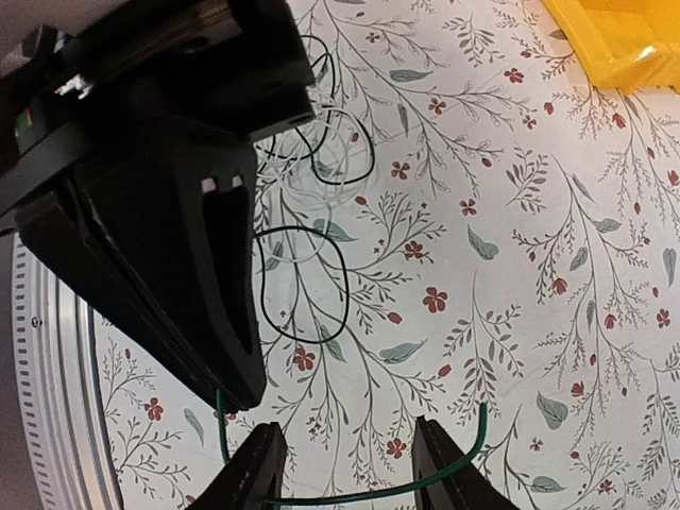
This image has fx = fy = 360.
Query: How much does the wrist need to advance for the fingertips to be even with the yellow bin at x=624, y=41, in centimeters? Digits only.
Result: 25.3
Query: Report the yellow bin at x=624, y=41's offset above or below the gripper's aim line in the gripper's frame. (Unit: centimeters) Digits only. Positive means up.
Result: +17.7
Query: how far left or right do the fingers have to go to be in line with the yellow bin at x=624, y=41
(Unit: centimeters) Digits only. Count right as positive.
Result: +28.9
